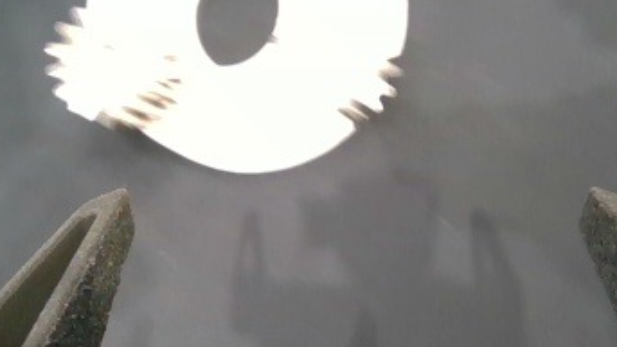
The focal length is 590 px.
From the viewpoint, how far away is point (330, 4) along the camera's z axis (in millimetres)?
266

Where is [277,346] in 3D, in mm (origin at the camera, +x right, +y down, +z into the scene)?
(-15, 83, 273)

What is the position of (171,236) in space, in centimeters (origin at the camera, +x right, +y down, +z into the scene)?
(-6.7, 3.1, 28.3)

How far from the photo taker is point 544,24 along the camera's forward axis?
0.859 feet

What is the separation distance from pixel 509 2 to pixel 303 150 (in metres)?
0.111

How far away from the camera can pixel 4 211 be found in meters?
0.297

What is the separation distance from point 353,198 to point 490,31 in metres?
0.095

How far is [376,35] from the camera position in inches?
9.71

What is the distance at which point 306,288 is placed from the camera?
273 mm

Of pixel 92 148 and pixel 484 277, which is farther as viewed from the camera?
pixel 92 148

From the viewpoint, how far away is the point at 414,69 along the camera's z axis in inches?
10.60

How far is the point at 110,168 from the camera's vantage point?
28.9 cm

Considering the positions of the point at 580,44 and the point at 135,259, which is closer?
the point at 580,44

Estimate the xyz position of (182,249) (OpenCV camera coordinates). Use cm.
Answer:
(-6.2, 3.7, 28.2)

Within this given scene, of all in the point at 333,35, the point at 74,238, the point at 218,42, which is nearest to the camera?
the point at 74,238

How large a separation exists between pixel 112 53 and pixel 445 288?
0.187 meters

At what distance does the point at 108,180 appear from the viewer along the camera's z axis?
0.289 m

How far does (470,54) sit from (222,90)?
11.3 centimetres

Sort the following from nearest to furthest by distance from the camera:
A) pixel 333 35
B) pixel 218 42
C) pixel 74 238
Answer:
pixel 74 238 → pixel 333 35 → pixel 218 42

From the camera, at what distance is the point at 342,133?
273 mm

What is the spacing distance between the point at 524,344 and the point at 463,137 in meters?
0.097

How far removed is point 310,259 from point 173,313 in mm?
73

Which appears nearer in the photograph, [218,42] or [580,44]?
[580,44]
